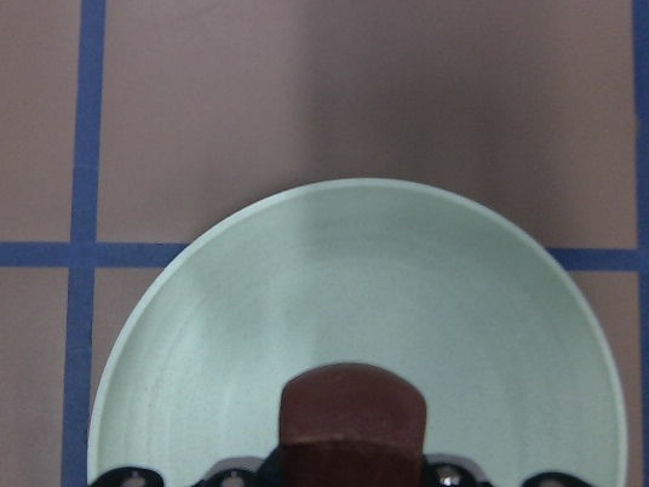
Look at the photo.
Find the distance between pixel (426, 357) and the camera. Use cm. Answer: 23.1 centimeters
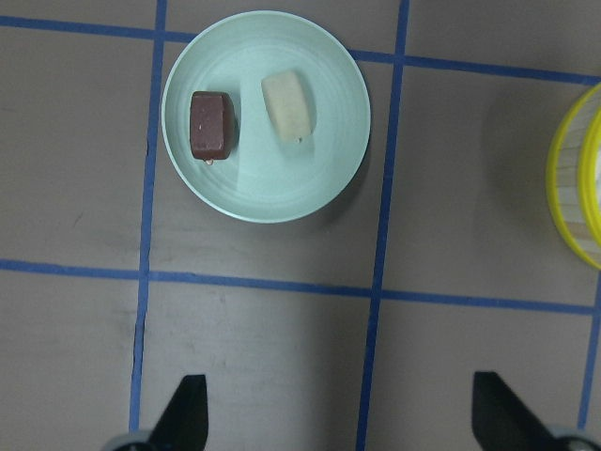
Find the distance between pixel (401, 258) and the camera. Use cm. Answer: 45.6 centimeters
